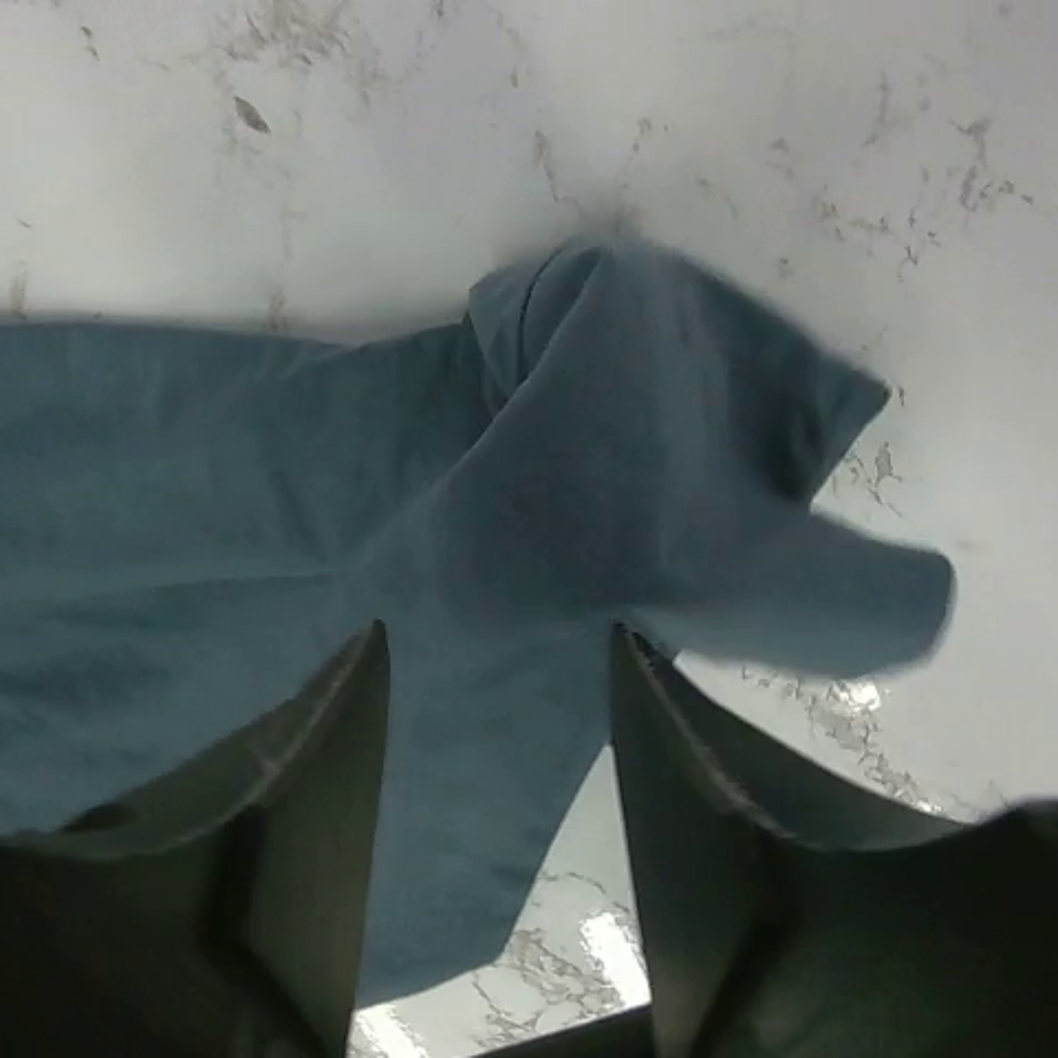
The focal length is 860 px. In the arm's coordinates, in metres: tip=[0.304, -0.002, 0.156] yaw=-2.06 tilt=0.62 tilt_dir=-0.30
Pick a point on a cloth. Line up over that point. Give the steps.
Cloth: pixel (95, 538)
Going straight down, the gripper lands at: (540, 540)
Offset right in the picture: about -0.171 m
Offset up in the picture: about -0.023 m
Picture right, in the arm's axes = (cos(yaw), sin(yaw)) = (cos(-2.06), sin(-2.06)) = (-0.470, -0.883)
Picture up, in the arm's axes = (-sin(yaw), cos(yaw)) = (0.883, -0.470)
Move = offset right * picture right + offset up * picture up = -0.171 * (-0.470, -0.883) + (-0.023) * (0.883, -0.470) = (0.060, 0.162) m
New position = tip + move = (0.304, -0.002) + (0.060, 0.162) = (0.364, 0.160) m
Distance to move = sqrt(0.060^2 + 0.162^2) = 0.173 m
Lined up before the move (within 0.02 m)? 0.173 >= 0.02, so no
